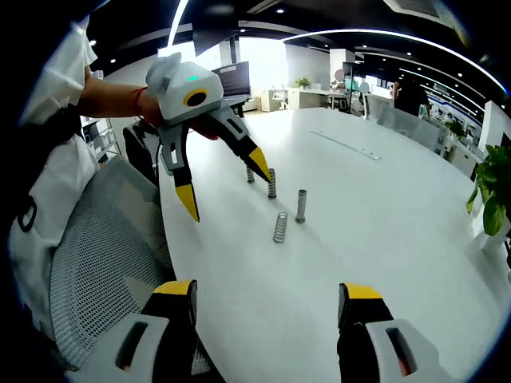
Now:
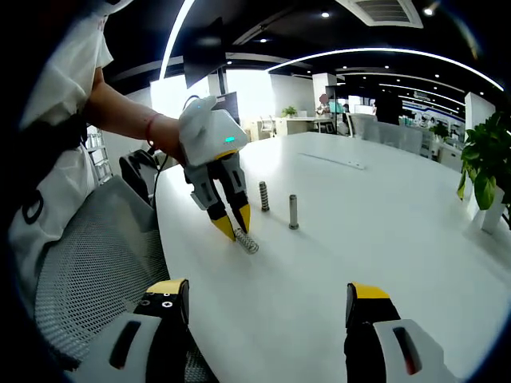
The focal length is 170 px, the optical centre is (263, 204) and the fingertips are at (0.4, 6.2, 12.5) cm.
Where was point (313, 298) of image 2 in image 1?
[313, 300]
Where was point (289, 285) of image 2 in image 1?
[291, 285]
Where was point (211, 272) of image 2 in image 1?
[216, 267]
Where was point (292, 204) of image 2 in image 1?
[301, 200]
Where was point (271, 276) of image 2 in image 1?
[274, 274]
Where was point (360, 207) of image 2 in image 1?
[368, 204]
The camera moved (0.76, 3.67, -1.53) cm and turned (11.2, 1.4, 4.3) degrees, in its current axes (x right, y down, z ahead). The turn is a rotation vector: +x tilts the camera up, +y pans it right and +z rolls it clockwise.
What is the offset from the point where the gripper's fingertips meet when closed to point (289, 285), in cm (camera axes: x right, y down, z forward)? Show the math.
Match in image 1: (291, 285)
Lens distortion: small
With the camera's turn undone = (291, 285) rotated by (-11.2, -1.4, -4.3) degrees = (298, 327)
Shift in y = 327 - 285 = 42 px
Pixels from centre = 327 - 204 = 123 px
Depth = (focal length * move down - pixels from centre * move ahead) / shift = (170 * 3.67 - 123 * (-1.53)) / 42 = (623.9 - (-188.19)) / 42 = 812.09 / 42 = 19.3 cm
Right of the camera: about 3.2 cm
Down from the camera: about 10.2 cm
From the fingertips = (right, down, depth) - fingertips = (3.2, 10.2, 19.3) - (0.4, 6.2, 12.5) = (2.8, 4.0, 6.8) cm
Would closing now pinch that exact spot? no
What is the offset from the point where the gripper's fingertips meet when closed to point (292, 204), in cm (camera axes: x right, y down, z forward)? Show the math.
Match in image 1: (301, 200)
Lens distortion: small
With the camera's turn undone = (301, 200) rotated by (-11.2, -1.4, -4.3) degrees = (298, 231)
Shift in y = 231 - 204 = 27 px
Pixels from centre = 231 - 204 = 27 px
Depth = (focal length * move down - pixels from centre * move ahead) / shift = (170 * 3.67 - 27 * (-1.53)) / 27 = (623.9 - (-41.31)) / 27 = 665.21 / 27 = 24.6 cm
Right of the camera = (x - centre x) * depth / focal length = (292 - 263) * 24.6 / 170 = 4.2 cm
Down from the camera = (y - centre y) * depth / focal length = (204 - 204) * 24.6 / 170 = 0.0 cm
From the fingertips = (right, down, depth) - fingertips = (4.2, 0.0, 24.6) - (0.4, 6.2, 12.5) = (3.8, -6.2, 12.1) cm
Would closing now pinch that exact spot? no
